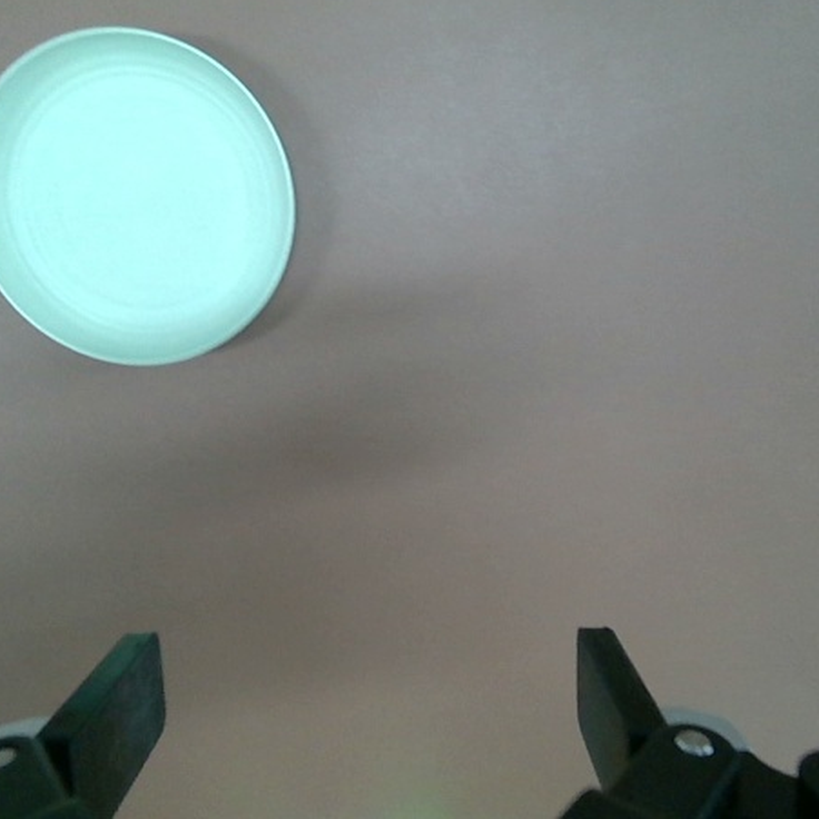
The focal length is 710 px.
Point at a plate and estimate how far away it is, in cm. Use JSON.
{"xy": [128, 175], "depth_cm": 50.0}
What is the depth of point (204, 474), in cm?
55.8
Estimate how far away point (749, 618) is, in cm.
60.9
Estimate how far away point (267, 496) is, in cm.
56.5
